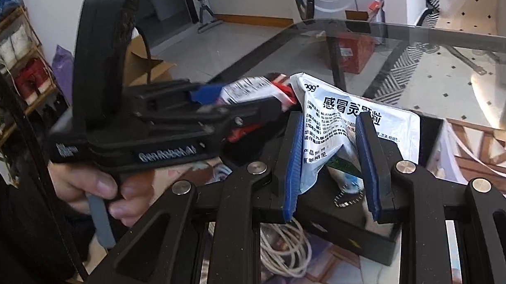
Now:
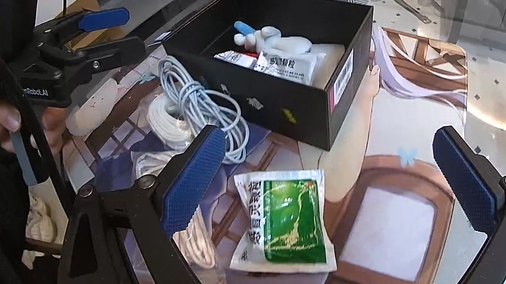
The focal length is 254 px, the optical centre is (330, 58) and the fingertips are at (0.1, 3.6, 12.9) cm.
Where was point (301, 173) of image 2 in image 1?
out of view
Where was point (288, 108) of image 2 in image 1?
[354, 239]
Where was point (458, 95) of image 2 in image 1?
out of view
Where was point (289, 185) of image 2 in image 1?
out of view
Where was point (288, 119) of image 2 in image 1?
[352, 245]
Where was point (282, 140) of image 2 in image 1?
[344, 254]
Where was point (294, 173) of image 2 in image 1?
out of view
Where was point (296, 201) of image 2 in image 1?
out of view
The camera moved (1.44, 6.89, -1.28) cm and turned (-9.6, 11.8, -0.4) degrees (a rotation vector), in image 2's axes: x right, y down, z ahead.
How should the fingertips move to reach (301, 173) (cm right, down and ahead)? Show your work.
Same point in image 1: out of view, so can't triangulate
Depth by eye ~ 17.8 cm
Right of the camera ~ -2.2 cm
Down from the camera ~ 8.8 cm
From the fingertips = (right, down, depth) - fingertips = (-2.2, 8.8, 17.8) - (0.1, 3.6, 12.9) = (-2.3, 5.2, 4.9) cm
Between the fingers? no
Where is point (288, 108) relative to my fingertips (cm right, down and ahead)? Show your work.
Same point in image 1: (354, 239)
Lens distortion: too large to triangulate
Depth by eye ~ 18.2 cm
Right of the camera = (x - centre x) * depth / focal length = (288 - 330) * 18.2 / 254 = -3.0 cm
Down from the camera = (y - centre y) * depth / focal length = (108 - 58) * 18.2 / 254 = 3.6 cm
From the fingertips = (right, down, depth) - fingertips = (-3.0, 3.6, 18.2) - (0.1, 3.6, 12.9) = (-3.1, 0.0, 5.3) cm
Between the fingers? no
